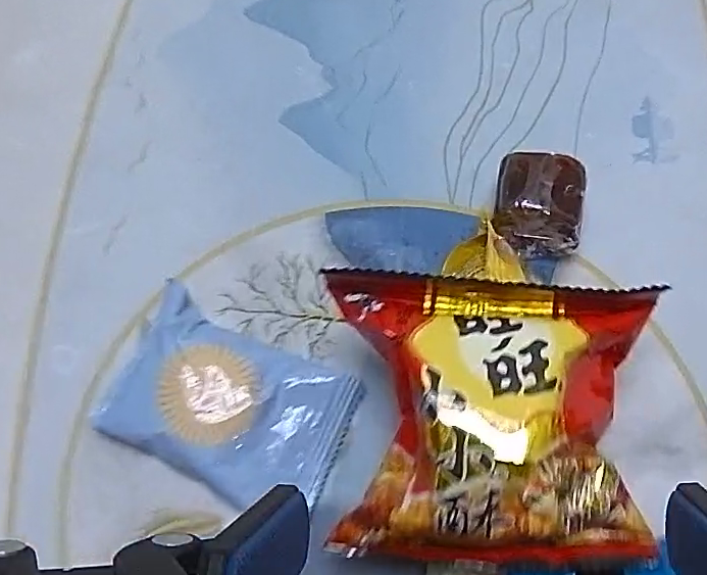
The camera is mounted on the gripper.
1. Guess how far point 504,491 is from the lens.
About 206 mm.
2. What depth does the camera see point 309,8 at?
347 mm from the camera.
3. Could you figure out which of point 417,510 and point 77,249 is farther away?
Point 77,249, by depth.
